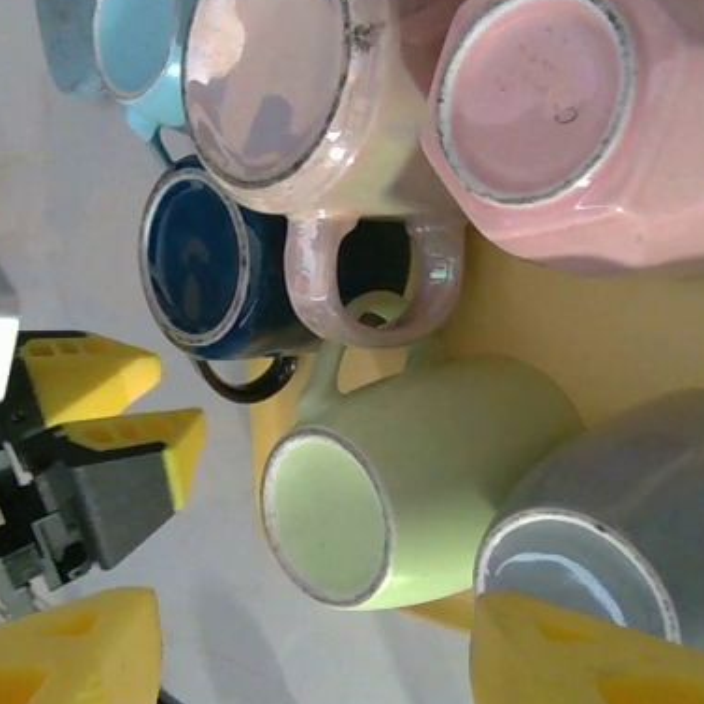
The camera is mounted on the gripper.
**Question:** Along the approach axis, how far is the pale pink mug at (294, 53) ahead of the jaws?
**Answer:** 14.8 centimetres.

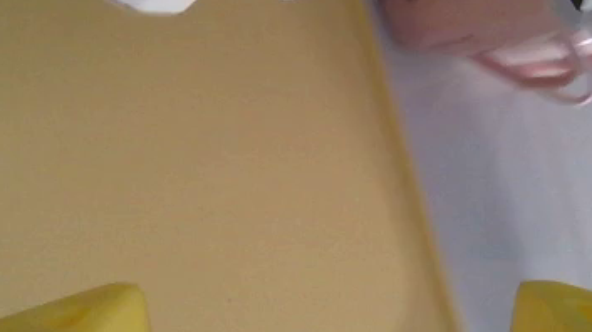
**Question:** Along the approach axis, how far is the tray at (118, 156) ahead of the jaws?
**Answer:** 15.6 centimetres.

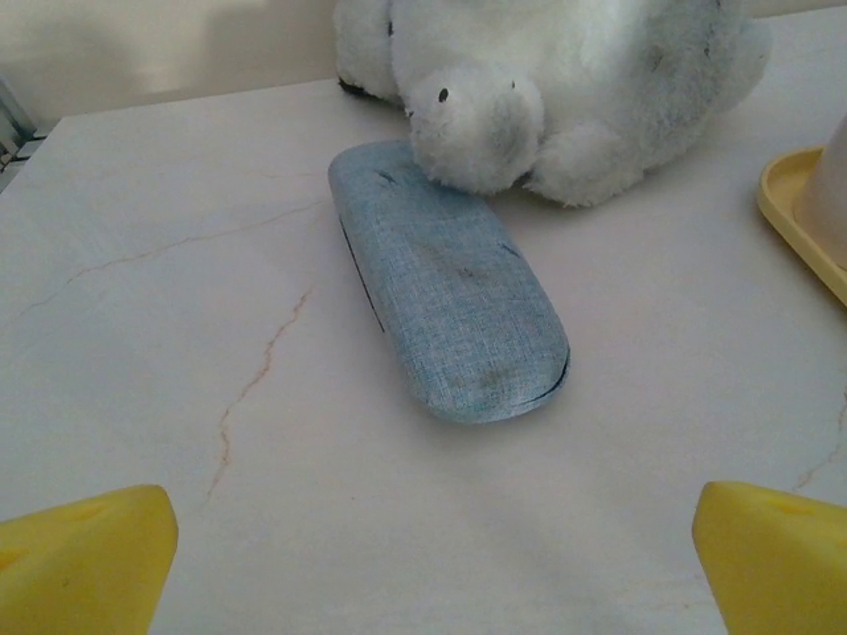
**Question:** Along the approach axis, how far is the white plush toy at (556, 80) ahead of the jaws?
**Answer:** 16.4 centimetres.

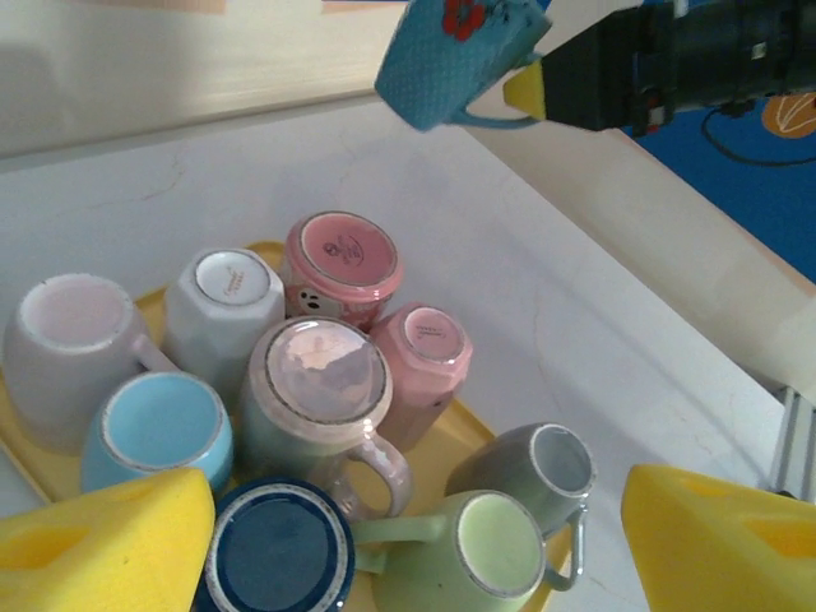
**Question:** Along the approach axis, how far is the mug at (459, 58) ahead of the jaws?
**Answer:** 26.5 centimetres.

